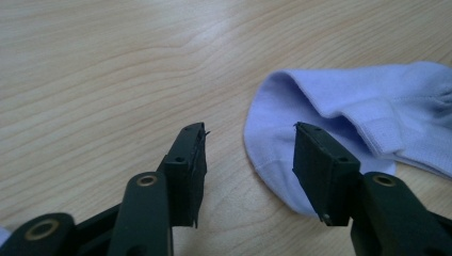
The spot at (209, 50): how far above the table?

It's 0.0 inches up.

